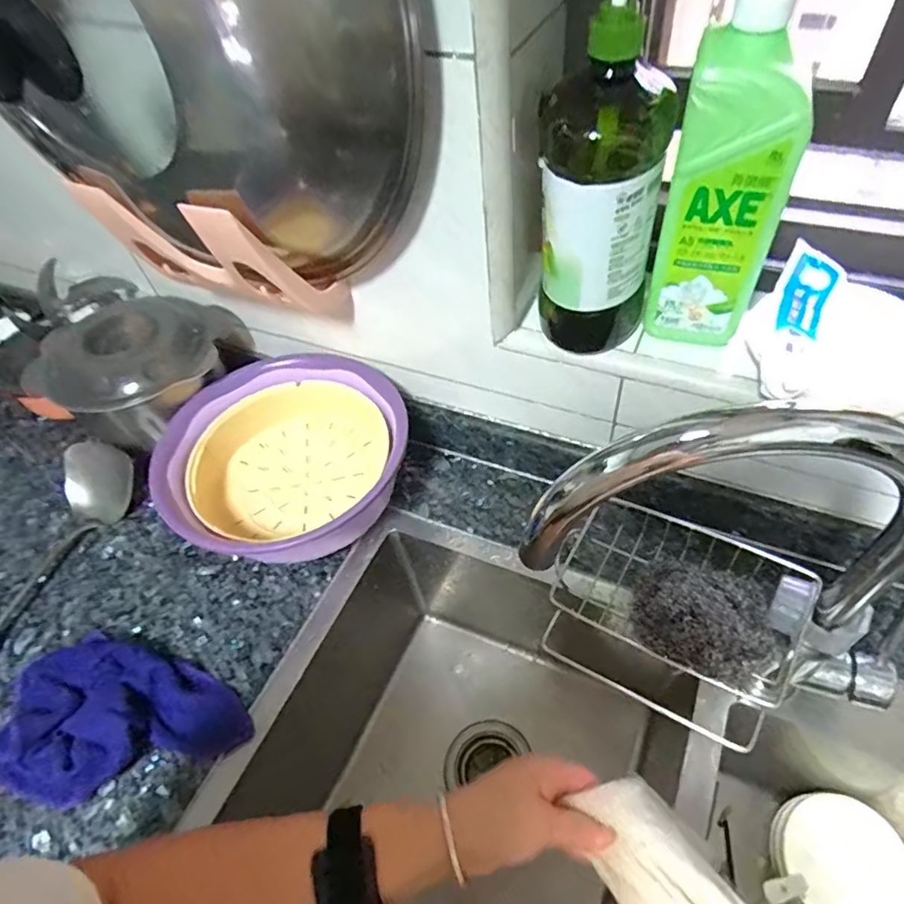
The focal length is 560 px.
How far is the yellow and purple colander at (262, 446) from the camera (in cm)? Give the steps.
Opposite edges: (150, 459), (403, 459)
Actual size ≈ 28.9 cm
Size in the image = 403 - 150 = 253 px
Depth = focal length · actual size / size in the image = 560 · 28.9 / 253 = 64.0 cm
